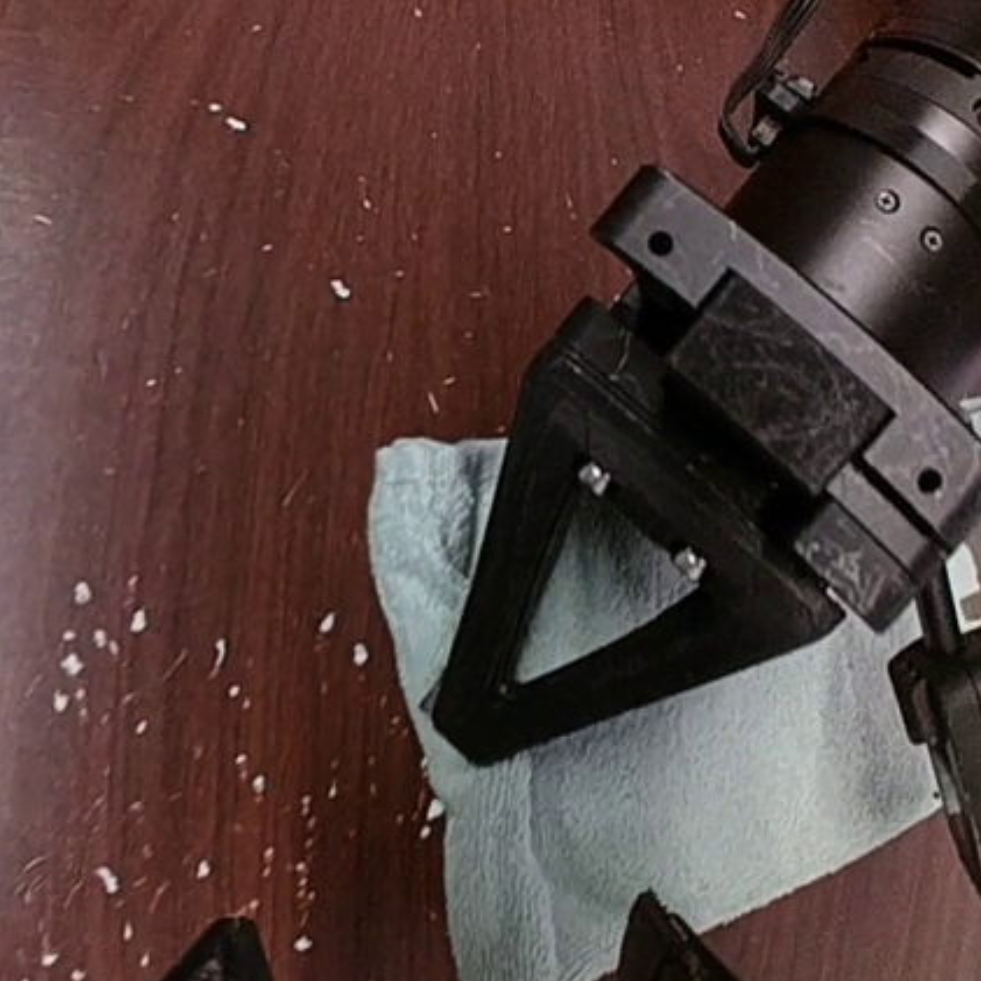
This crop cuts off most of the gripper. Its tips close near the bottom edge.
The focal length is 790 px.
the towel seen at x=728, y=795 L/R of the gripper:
right
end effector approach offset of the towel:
8 centimeters
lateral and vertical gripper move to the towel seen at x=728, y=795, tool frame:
right: 7 centimeters, then down: 5 centimeters
